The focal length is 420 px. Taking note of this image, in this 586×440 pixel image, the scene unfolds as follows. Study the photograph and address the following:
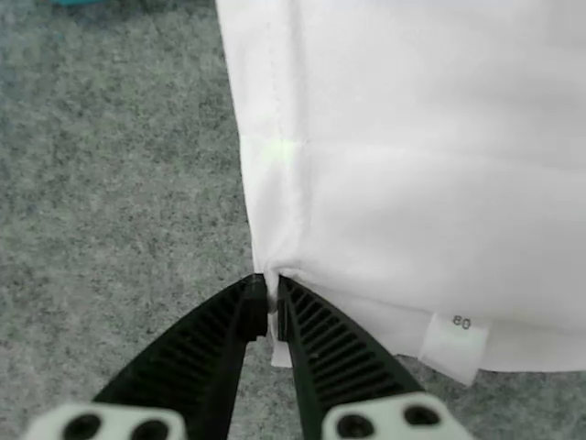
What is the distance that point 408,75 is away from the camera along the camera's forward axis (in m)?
0.108

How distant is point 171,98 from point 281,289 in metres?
0.065

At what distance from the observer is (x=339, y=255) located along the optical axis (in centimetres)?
12.1

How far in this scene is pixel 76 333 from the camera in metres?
0.150

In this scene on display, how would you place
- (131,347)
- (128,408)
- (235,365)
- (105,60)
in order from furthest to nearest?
(131,347)
(105,60)
(235,365)
(128,408)

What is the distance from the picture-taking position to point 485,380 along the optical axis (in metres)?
0.128

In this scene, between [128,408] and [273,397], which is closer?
[128,408]

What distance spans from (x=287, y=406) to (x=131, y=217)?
0.269ft

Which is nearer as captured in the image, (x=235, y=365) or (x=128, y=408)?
(x=128, y=408)

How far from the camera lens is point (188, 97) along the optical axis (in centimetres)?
12.3

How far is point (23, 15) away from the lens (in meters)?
0.125

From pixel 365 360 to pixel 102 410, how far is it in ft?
0.176

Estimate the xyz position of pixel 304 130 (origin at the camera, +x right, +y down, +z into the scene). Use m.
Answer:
(0.006, -0.023, 0.115)

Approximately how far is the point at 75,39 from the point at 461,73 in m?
0.109

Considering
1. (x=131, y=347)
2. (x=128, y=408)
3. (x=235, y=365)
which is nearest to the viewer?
(x=128, y=408)

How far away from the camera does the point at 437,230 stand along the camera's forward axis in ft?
0.377

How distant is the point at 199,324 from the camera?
0.101 m

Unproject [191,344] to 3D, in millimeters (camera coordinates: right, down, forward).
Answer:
(-21, 29, 96)

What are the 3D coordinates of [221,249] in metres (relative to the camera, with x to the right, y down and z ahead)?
(-0.020, 0.011, 0.132)

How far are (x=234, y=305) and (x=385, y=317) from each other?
0.150 feet

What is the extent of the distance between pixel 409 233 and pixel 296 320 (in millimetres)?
40

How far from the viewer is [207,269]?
0.442 ft
